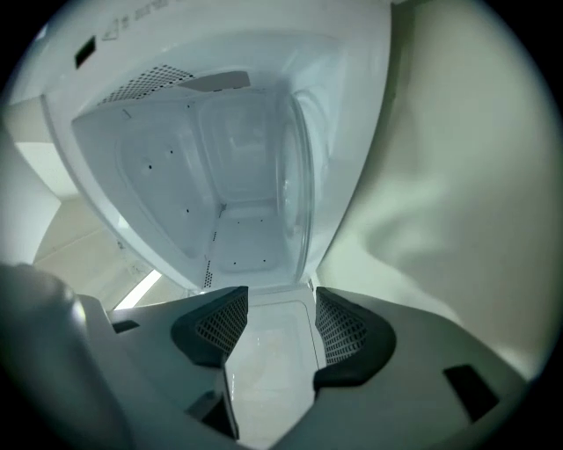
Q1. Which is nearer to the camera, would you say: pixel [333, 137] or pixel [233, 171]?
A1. pixel [333, 137]

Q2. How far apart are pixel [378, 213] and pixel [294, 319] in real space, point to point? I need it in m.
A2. Around 0.210 m.

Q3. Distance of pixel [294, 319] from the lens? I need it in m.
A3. 0.198 m or so.

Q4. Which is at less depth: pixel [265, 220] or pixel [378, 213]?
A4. It looks like pixel [378, 213] is nearer.

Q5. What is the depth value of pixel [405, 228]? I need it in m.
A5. The camera is 0.070 m from pixel [405, 228].

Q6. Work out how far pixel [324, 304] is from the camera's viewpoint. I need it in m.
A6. Close to 0.085 m.

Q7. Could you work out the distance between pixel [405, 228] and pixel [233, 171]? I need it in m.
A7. Straight line: 0.365 m.

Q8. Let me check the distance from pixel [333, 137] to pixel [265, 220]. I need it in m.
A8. That's roughly 0.302 m.

